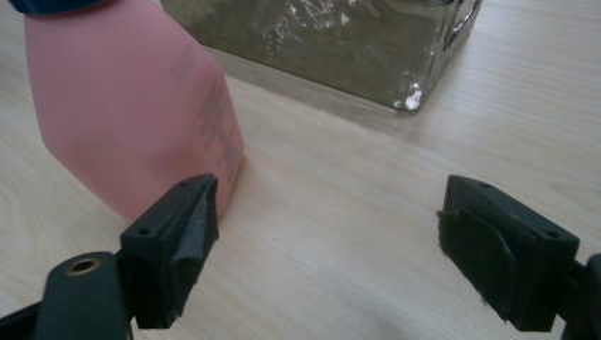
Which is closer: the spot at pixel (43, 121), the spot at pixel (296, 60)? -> The spot at pixel (43, 121)
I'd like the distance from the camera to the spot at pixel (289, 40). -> ~229mm
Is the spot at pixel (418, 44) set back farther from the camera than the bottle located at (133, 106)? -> Yes
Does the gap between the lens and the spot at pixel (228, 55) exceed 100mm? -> Yes
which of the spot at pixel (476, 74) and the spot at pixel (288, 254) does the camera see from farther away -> The spot at pixel (476, 74)
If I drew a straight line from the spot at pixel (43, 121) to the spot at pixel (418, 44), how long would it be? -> ~190mm
